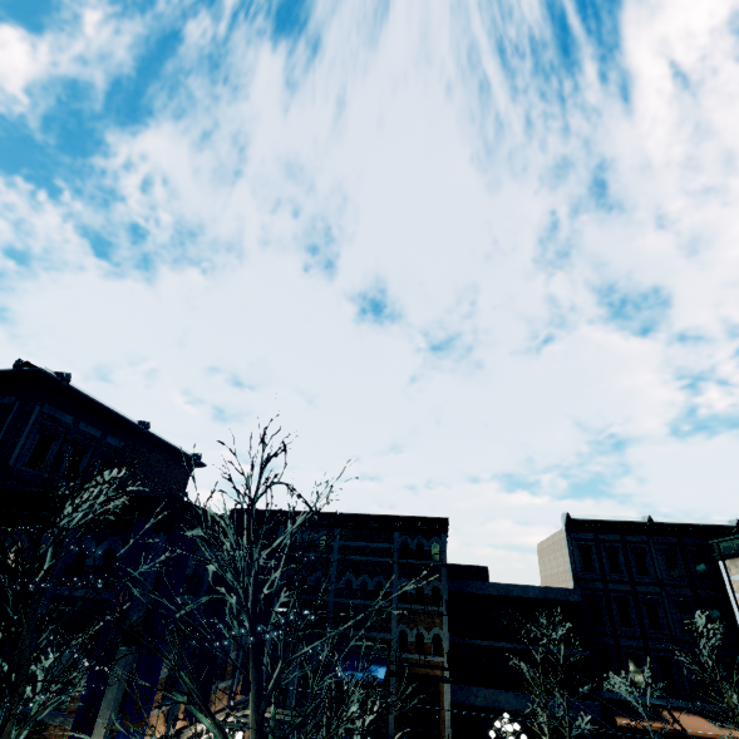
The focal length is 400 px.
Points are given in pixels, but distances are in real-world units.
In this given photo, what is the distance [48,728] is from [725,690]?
23459 millimetres

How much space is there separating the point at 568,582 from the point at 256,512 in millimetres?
23811

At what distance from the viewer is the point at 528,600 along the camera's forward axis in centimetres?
2529

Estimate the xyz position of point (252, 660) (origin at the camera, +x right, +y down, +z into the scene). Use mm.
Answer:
(-1817, 4529, 6003)

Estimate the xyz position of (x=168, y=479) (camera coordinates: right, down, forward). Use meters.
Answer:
(-11.37, 6.33, 22.08)

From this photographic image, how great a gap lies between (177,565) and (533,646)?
2280cm

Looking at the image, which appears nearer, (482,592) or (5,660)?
(5,660)

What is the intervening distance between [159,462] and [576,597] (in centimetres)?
2610

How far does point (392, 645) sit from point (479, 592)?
260 inches

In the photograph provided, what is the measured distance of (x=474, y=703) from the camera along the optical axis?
2292 centimetres

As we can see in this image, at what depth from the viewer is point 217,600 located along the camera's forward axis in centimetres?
1323

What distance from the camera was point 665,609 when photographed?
24.8m

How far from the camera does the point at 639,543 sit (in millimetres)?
26760

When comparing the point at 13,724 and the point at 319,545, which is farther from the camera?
the point at 319,545

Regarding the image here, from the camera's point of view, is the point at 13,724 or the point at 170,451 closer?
the point at 13,724

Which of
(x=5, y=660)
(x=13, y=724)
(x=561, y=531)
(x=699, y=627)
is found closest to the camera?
(x=13, y=724)

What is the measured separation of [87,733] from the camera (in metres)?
8.92

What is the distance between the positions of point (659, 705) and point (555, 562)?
1152 cm

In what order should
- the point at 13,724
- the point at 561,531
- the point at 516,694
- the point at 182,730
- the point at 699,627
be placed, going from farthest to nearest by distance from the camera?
the point at 561,531, the point at 516,694, the point at 699,627, the point at 182,730, the point at 13,724

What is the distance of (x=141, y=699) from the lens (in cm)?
957

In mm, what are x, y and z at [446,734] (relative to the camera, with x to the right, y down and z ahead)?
(3987, 19318, 20625)

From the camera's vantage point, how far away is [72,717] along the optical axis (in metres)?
9.60

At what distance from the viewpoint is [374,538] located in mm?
26240
